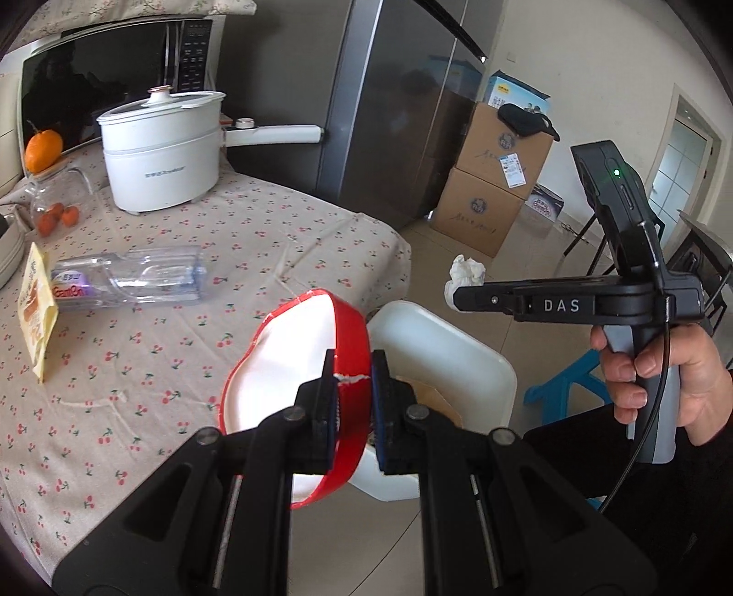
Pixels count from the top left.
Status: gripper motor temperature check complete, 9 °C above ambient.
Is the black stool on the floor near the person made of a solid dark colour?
The stool on the floor near the person is blue rather than black.
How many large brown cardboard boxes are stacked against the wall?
There are two large brown cardboard boxes in the stack.
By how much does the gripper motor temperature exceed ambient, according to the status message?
9 °C
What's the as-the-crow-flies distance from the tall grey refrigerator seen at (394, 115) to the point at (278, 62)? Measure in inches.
12.7
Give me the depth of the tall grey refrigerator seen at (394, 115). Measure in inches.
22.8
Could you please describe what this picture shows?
The picture shows a gripper holding a red-edged object beside a table covered with a patterned cloth, while a person's hand holds another gripper with a crumpled piece of material at its tip.
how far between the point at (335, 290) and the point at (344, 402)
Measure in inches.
8.8
